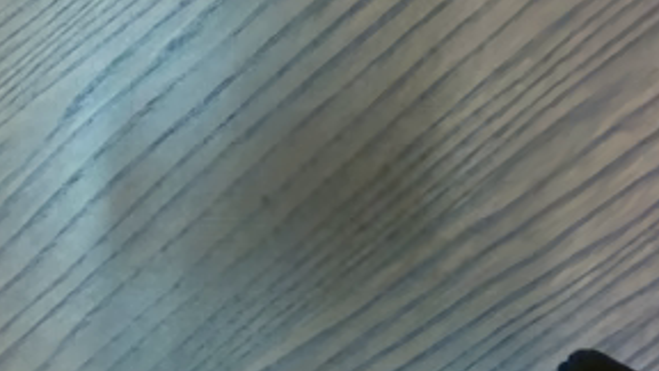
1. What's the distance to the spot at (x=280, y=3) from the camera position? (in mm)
262 mm
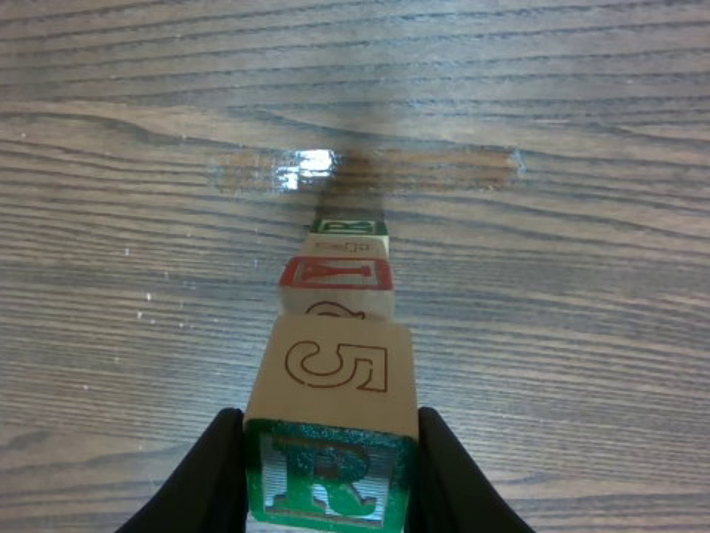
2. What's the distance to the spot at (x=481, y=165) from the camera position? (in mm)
200 mm
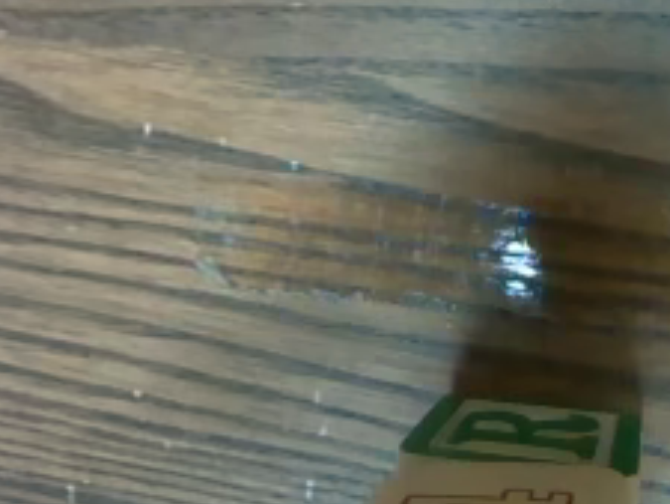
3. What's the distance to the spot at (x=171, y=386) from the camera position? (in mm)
161 mm
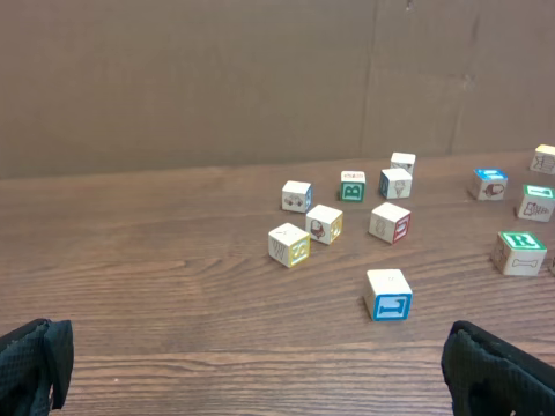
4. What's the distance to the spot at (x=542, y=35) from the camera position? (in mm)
563 mm
